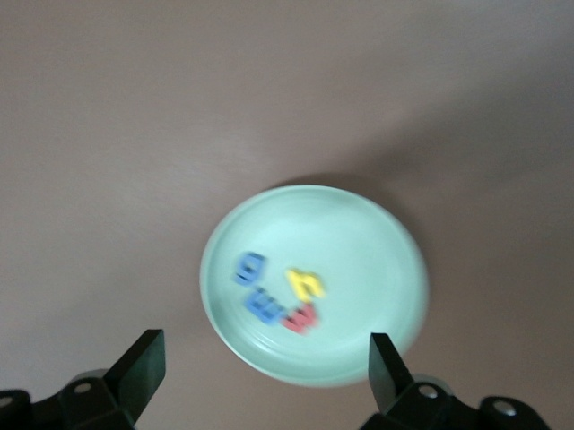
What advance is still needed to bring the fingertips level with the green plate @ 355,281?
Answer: Still 17 centimeters.
